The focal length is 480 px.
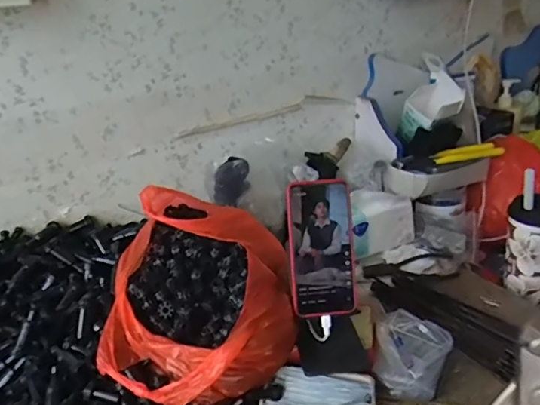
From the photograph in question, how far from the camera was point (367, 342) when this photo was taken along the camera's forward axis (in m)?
0.62

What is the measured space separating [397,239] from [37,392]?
59.1 centimetres

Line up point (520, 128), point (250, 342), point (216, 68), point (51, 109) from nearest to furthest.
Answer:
point (250, 342)
point (51, 109)
point (216, 68)
point (520, 128)

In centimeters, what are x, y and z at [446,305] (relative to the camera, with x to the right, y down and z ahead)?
(26.8, 15.7, 73.1)

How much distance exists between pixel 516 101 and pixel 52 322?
114.4 centimetres

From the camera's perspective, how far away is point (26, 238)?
0.76 m

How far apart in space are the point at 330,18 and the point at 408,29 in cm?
18.7

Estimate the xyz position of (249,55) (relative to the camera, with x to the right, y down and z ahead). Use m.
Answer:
(-0.037, -0.260, 0.862)

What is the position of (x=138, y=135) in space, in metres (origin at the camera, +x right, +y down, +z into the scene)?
(-0.221, -0.113, 0.817)

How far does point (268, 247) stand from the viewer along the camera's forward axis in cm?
64.3

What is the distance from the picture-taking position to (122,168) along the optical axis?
0.82 m

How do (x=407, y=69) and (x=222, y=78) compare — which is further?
(x=407, y=69)

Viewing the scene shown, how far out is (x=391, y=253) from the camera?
84.0 cm

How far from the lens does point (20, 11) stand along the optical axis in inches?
26.66

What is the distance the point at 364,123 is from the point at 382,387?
56.0 cm

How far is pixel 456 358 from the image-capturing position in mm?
642

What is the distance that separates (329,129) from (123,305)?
594 millimetres

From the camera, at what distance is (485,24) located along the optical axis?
1042mm

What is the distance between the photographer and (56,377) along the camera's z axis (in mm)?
539

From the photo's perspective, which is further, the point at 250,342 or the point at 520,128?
the point at 520,128

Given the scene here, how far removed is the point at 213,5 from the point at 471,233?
23.61 inches

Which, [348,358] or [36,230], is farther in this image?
[36,230]

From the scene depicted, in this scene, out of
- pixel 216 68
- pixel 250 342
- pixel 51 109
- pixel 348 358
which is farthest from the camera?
pixel 216 68
